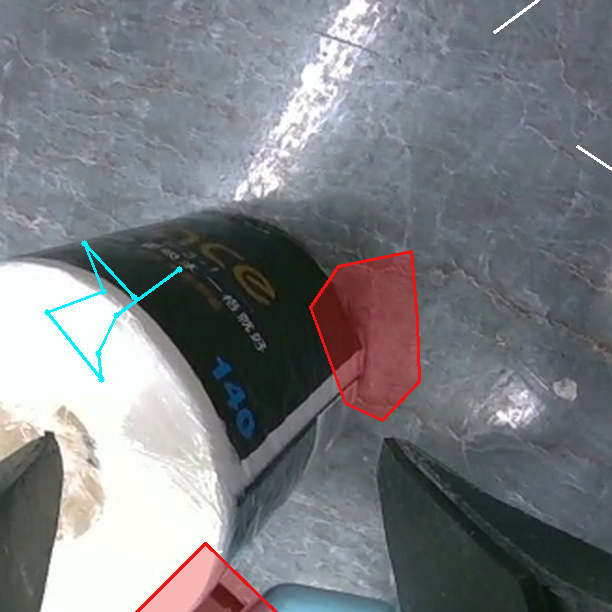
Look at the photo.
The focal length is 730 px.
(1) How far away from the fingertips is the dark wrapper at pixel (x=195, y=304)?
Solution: 4.1 centimeters
